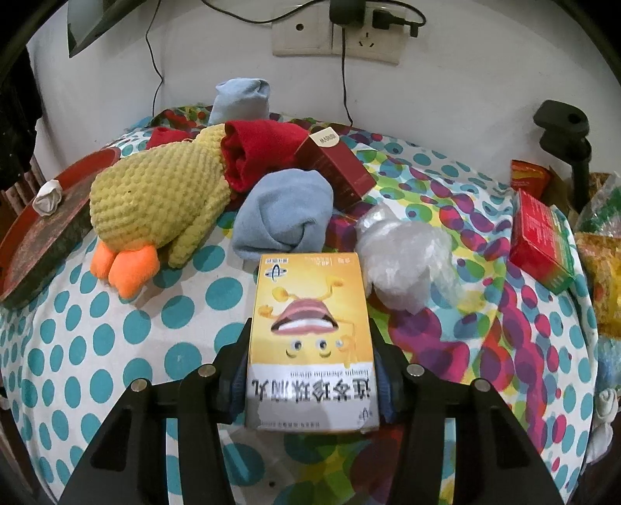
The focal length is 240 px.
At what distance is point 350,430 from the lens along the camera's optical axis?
72 mm

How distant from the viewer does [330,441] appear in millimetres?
88

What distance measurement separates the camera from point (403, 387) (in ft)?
0.232

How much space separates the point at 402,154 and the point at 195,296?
0.275 metres

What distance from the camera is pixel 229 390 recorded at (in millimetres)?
70

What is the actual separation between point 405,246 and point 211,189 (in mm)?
135

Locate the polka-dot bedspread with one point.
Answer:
(97,350)

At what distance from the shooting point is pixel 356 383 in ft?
0.271

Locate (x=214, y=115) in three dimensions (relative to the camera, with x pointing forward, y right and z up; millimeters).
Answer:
(192, -96, 148)

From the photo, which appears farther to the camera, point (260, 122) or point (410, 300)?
point (260, 122)

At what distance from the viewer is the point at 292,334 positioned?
96 mm

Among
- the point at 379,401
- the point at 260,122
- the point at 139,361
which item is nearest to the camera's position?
the point at 379,401

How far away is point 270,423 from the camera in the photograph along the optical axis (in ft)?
0.242

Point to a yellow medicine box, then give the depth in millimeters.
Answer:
[311,334], 96 millimeters

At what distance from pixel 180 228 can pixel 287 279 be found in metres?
0.081

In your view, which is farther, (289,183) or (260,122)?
(260,122)

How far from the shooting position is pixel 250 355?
3.55 inches

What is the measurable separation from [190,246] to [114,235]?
0.055 m

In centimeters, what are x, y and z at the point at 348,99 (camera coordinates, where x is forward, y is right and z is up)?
(26.1, 5.0, 21.8)
